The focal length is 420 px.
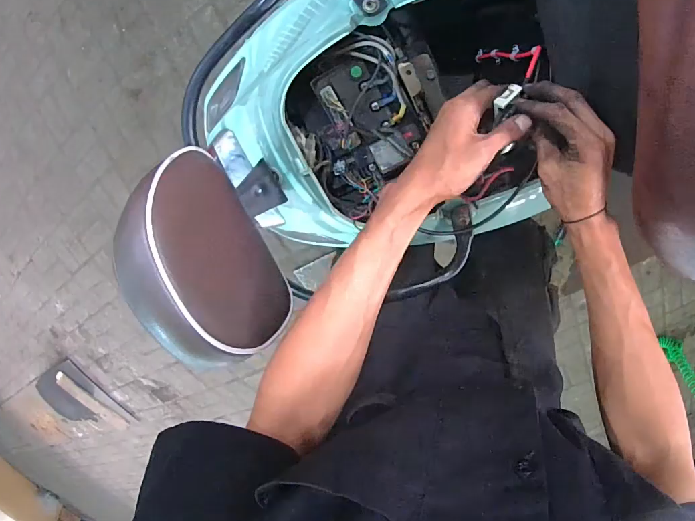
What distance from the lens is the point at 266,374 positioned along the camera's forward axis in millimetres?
358

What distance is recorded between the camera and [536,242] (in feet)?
2.533

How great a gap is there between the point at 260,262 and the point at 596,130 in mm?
360

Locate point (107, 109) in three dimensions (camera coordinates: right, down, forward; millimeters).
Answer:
(-872, -500, 1207)

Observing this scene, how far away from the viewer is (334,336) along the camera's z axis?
353 millimetres

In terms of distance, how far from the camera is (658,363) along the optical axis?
284 millimetres

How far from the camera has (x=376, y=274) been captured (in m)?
0.364

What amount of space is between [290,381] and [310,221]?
29.1cm

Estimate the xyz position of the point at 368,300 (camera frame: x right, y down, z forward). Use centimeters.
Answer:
(1.9, 3.5, 36.4)

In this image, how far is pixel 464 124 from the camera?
0.344m

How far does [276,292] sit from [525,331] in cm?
32.6

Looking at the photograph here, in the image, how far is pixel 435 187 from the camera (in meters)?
0.355

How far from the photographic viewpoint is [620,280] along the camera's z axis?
0.320 m

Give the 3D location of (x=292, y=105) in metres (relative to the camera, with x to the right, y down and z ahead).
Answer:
(-0.077, -0.195, 0.504)

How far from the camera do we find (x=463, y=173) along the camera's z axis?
342mm

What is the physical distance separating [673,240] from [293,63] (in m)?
0.454

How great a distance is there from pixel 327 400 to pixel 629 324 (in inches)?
11.10

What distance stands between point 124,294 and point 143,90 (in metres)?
1.109

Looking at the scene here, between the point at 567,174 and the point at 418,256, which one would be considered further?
the point at 418,256
